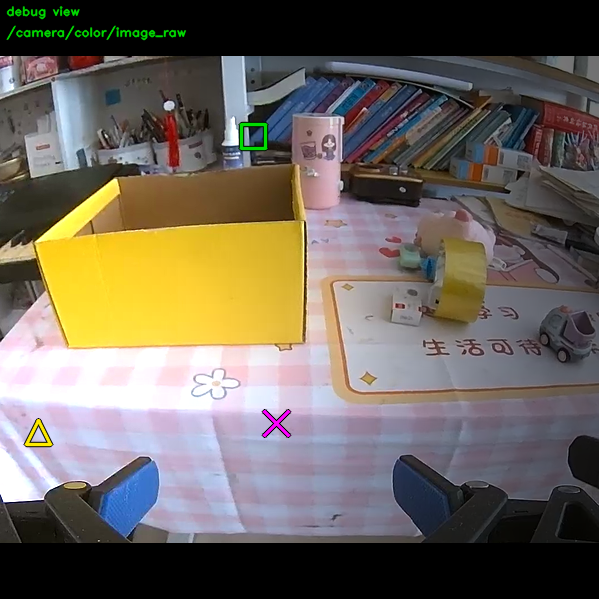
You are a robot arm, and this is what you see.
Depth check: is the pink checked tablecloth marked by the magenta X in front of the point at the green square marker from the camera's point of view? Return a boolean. true
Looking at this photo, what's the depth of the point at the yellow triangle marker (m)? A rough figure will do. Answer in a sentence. The depth is 0.33 m.
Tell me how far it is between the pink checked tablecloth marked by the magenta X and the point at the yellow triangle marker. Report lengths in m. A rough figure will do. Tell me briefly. roughly 0.23 m
